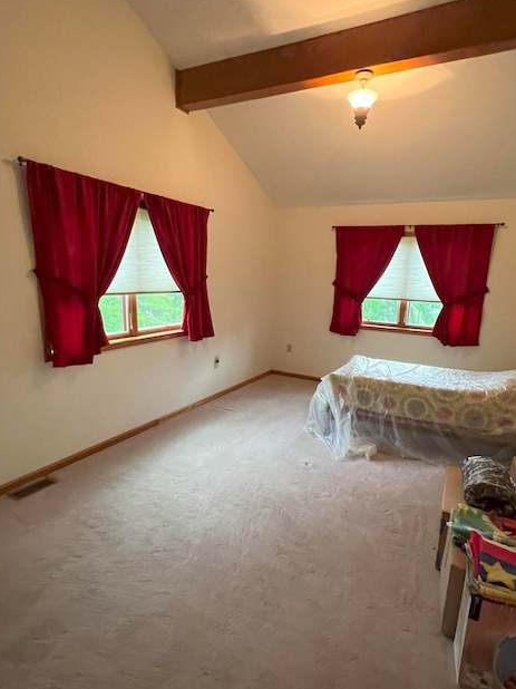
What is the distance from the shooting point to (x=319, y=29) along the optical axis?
2.70m

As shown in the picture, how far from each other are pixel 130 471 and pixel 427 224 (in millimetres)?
3922

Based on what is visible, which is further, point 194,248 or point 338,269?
point 338,269

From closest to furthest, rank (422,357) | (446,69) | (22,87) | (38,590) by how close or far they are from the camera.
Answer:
1. (38,590)
2. (22,87)
3. (446,69)
4. (422,357)

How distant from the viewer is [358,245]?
4.78 m

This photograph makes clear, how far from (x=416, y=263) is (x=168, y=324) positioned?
2898 millimetres

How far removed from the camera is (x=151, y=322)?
360 cm

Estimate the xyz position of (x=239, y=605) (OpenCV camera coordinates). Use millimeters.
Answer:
(-79, 1140, 1685)

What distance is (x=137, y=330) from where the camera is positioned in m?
3.47

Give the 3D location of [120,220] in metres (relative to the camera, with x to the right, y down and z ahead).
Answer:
(-1.00, -0.90, 3.01)

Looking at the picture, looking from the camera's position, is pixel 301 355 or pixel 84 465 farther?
pixel 301 355

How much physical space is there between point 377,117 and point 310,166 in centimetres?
96

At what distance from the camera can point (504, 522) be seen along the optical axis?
1590mm

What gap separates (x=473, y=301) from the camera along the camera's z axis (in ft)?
14.0

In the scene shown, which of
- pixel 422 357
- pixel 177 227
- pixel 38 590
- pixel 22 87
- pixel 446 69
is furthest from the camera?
pixel 422 357

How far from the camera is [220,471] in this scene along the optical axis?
2.87 meters

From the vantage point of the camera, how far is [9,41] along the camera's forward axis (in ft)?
7.63

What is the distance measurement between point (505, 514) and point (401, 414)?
1422mm

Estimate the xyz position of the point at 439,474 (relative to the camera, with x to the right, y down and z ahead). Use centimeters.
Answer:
(136, 97, 286)

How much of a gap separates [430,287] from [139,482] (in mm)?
3698

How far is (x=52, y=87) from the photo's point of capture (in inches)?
101

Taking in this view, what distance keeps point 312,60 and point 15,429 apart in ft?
10.3

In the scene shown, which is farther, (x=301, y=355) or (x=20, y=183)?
(x=301, y=355)
